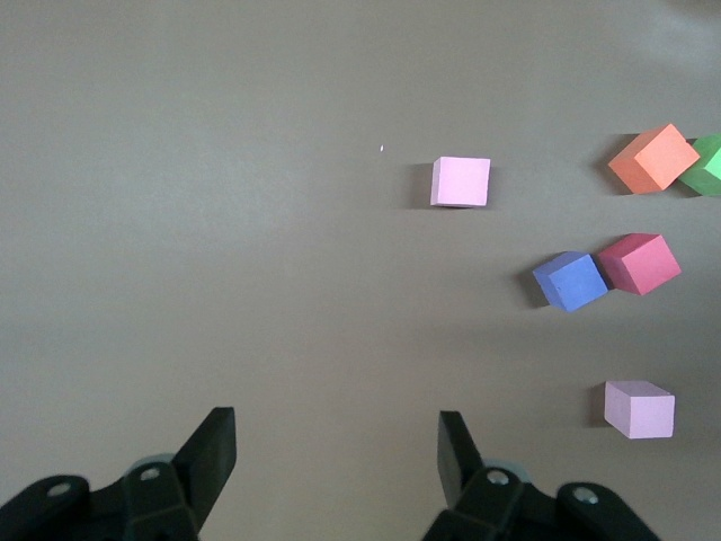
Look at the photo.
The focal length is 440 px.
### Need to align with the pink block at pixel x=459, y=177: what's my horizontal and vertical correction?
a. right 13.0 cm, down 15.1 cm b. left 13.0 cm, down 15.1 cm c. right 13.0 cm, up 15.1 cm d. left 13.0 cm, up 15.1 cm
c

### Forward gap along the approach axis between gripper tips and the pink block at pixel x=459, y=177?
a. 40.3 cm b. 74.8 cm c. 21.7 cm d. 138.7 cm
a

